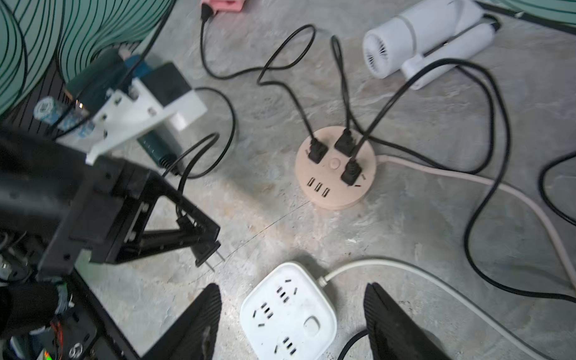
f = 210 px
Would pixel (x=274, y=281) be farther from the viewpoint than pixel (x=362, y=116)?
No

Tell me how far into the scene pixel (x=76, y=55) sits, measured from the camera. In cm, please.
44

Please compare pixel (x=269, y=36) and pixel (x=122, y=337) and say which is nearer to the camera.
pixel (x=122, y=337)

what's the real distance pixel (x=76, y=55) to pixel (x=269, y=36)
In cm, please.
41

